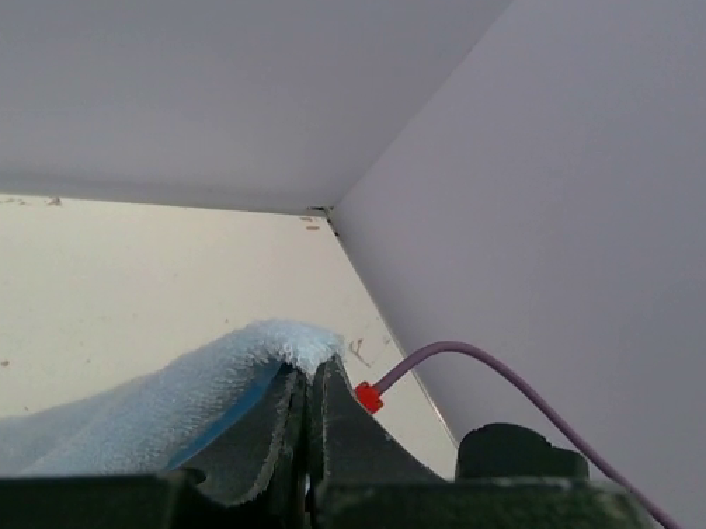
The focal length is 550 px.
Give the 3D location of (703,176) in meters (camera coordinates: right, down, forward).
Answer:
(0.408, -0.103, 0.636)

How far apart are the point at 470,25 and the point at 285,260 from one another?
42.6cm

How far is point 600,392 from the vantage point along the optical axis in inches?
28.18

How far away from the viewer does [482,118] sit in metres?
0.817

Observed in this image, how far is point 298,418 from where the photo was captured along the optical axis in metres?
0.101

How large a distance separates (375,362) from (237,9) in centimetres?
48.9

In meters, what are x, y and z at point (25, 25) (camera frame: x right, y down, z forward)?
(-0.289, -0.211, 0.478)

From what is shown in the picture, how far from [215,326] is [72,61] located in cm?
31.9

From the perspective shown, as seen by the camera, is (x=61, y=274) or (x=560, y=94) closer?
(x=61, y=274)

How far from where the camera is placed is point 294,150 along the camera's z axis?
809 mm

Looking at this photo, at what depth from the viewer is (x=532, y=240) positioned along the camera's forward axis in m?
0.770

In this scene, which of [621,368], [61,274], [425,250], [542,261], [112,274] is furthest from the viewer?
[425,250]

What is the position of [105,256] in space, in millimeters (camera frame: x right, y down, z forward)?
(-282, -9, 619)

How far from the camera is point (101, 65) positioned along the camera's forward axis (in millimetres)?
544

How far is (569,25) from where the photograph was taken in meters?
0.730

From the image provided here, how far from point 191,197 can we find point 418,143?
368mm

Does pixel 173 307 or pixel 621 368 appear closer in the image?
pixel 173 307

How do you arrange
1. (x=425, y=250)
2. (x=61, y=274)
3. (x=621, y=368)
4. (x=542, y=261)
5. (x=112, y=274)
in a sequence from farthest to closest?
1. (x=425, y=250)
2. (x=542, y=261)
3. (x=621, y=368)
4. (x=112, y=274)
5. (x=61, y=274)

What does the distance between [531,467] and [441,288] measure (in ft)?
1.957

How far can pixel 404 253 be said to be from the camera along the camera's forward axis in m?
0.913

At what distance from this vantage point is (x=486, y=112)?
0.811m

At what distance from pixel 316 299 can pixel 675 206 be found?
47.9 centimetres

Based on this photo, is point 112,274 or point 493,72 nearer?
point 112,274
